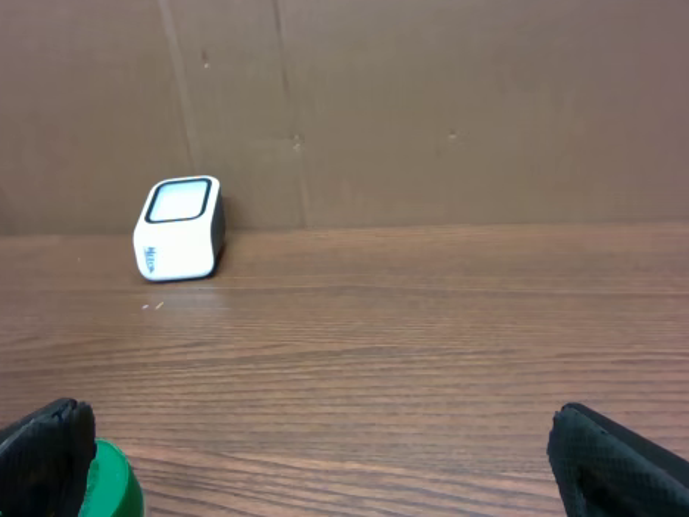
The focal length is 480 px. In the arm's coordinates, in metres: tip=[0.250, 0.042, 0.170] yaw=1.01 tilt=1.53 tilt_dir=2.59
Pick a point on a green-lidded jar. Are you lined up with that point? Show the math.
Green-lidded jar: pixel (119, 492)
Spot straight below the gripper: below the picture
Gap right in the picture ≈ -0.099 m
Gap up in the picture ≈ 0.065 m
Picture right, in the arm's axes = (cos(yaw), sin(yaw)) = (cos(1.01), sin(1.01)) = (0.532, 0.847)
Picture up, in the arm's axes = (-sin(yaw), cos(yaw)) = (-0.847, 0.532)
Move = gap right * picture right + gap up * picture up = -0.099 * (0.532, 0.847) + 0.065 * (-0.847, 0.532) = (-0.108, -0.049) m
Target = tip + move = (0.250, 0.042) + (-0.108, -0.049) = (0.142, -0.007) m
Length of the move = sqrt((-0.108)^2 + (-0.049)^2) = 0.119 m
Lined up (within 0.02 m)? 0.119 >= 0.02, so no
